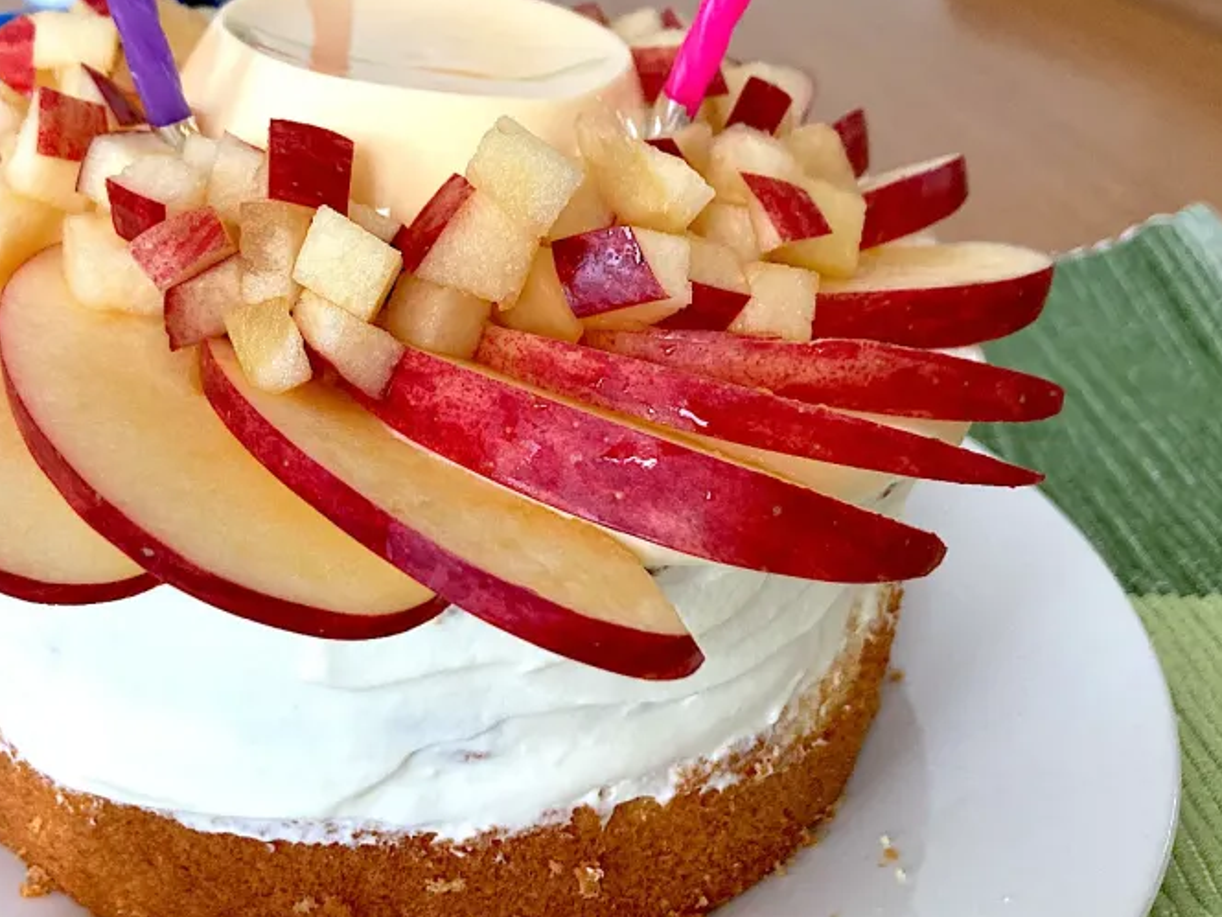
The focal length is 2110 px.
Query: What size is the red apple slice @ (643, 481) along its longest edge?
Result: About 0.08 m, I think.
Query: Judging from the image, how far is the birthday cake @ (381, 444) from the diced apple cube @ (641, 177)?
Result: ~0.06 m
Query: I'd like the distance from the camera to the birthday cake.
Result: 0.31 m or so.
Query: How much does the diced apple cube @ (641, 177) measure along its longest side?
Result: 0.02 m end to end.
